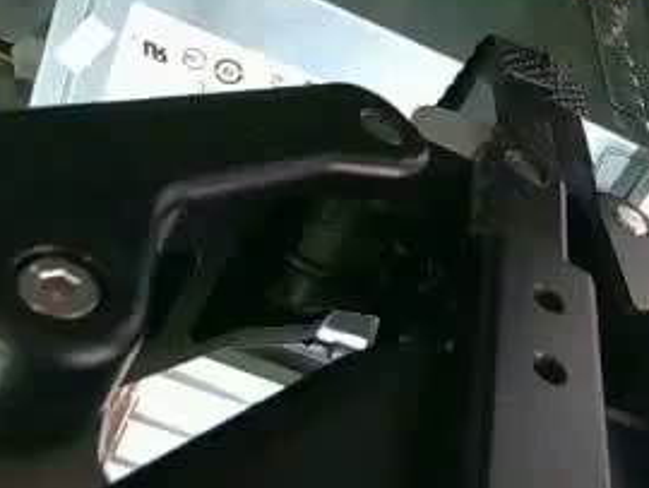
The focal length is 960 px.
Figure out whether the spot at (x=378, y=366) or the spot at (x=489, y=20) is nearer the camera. the spot at (x=378, y=366)
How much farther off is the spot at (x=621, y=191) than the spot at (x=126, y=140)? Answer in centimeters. 13.1 centimeters
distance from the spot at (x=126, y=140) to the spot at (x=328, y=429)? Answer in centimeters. 3.4 centimeters
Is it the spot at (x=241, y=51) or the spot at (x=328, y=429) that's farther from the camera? the spot at (x=241, y=51)
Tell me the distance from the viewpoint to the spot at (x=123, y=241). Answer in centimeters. 8.1 centimeters
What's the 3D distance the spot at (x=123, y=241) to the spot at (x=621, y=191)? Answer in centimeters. 16.8 centimeters
